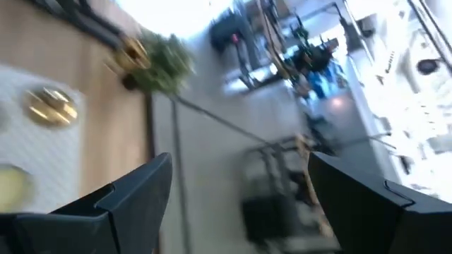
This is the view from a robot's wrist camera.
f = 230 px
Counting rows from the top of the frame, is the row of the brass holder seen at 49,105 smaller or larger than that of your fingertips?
smaller
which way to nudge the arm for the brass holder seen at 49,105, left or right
left
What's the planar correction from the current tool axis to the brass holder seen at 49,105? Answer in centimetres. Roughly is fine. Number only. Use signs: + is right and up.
(-27, -3)
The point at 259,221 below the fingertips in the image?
yes
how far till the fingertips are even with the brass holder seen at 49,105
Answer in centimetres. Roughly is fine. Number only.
23
